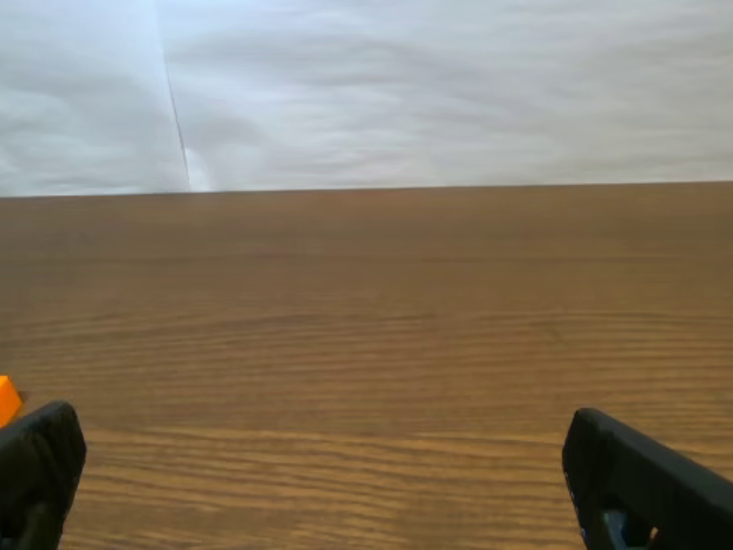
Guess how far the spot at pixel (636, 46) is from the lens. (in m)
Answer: 0.546 m
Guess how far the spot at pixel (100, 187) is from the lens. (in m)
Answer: 0.631 m
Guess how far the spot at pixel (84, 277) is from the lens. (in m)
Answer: 0.463 m
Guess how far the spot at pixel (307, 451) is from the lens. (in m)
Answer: 0.299 m
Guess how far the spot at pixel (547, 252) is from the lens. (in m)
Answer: 0.495 m
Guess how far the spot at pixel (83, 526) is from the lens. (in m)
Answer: 0.254 m
